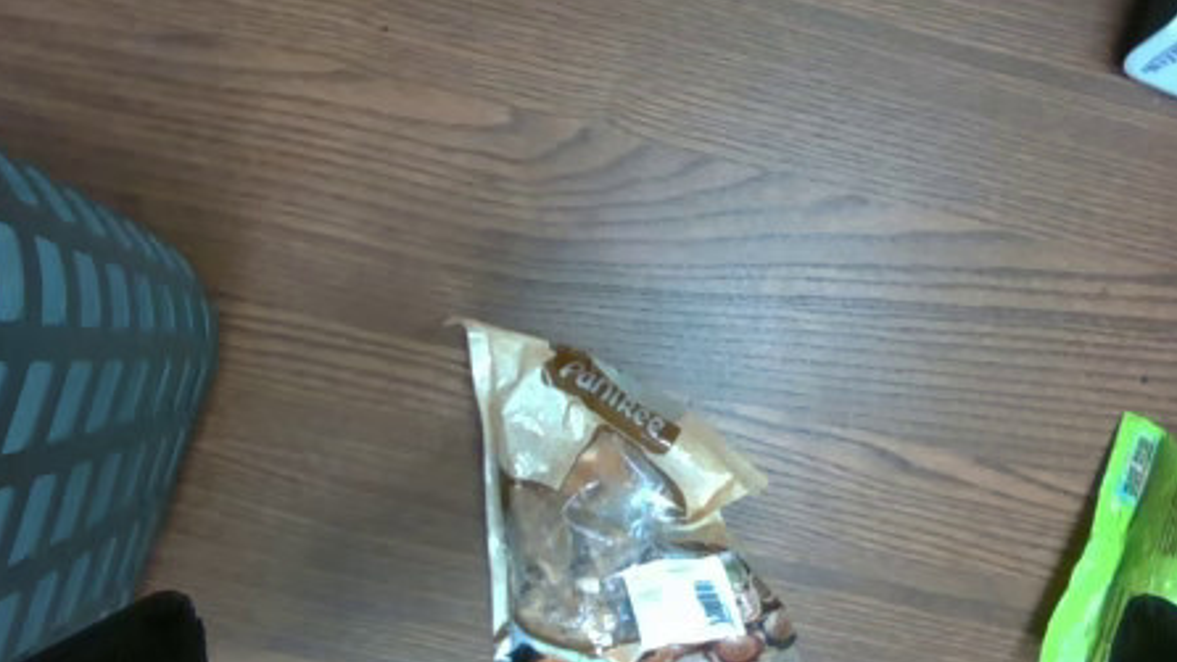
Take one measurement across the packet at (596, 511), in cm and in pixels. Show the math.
True size ≈ 12.2 cm
Opposite edges: (485, 521), (735, 499)
Size in the image = √((735 − 485)² + (521 − 499)²) = 251 px
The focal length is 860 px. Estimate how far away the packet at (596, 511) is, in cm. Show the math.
Distance from the camera = focal length × true size ÷ size in the image = 860 × 12.2 ÷ 251 = 41.8 cm
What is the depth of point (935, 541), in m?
0.444
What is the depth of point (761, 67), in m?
0.439
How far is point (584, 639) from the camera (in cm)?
39.7
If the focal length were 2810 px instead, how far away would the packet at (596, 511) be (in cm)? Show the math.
Distance from the camera = focal length × true size ÷ size in the image = 2810 × 12.2 ÷ 251 = 136.6 cm
